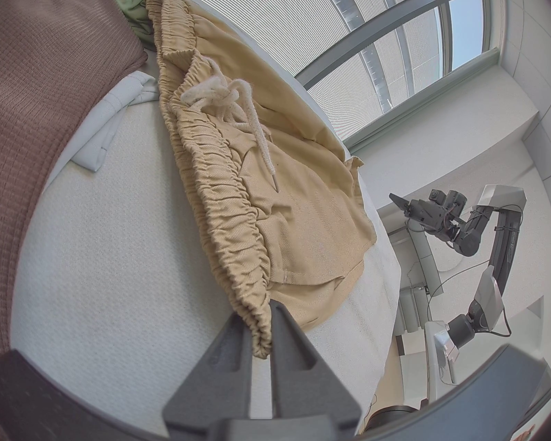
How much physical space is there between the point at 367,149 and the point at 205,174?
2295 millimetres

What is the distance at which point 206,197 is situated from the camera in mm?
76

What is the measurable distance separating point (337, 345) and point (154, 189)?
192 millimetres

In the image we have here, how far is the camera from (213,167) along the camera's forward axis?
0.084m

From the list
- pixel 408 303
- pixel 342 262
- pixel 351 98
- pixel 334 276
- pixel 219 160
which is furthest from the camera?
pixel 408 303

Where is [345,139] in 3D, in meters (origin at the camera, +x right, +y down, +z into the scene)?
(0.817, -0.908, 1.865)

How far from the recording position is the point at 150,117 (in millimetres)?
87

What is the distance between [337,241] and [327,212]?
40 millimetres

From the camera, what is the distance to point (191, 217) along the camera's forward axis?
90 millimetres

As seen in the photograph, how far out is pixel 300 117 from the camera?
0.188 metres

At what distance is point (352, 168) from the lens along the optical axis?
1.324ft

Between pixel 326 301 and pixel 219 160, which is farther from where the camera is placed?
pixel 326 301

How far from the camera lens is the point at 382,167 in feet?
6.002

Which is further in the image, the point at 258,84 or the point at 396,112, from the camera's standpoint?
the point at 396,112

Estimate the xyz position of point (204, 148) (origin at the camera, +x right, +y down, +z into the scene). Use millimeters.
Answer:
(-37, -38, 85)

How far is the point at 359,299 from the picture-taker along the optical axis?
231mm

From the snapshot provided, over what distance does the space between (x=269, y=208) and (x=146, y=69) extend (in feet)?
0.481

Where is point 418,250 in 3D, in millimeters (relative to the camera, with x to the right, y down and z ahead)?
(1818, 395, 1933)

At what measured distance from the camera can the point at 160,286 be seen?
0.064 meters

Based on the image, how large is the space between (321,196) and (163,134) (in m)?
0.201

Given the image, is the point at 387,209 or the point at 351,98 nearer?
the point at 351,98

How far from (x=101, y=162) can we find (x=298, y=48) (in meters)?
1.535

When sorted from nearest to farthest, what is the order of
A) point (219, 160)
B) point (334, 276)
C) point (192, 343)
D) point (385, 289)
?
point (192, 343) → point (219, 160) → point (334, 276) → point (385, 289)
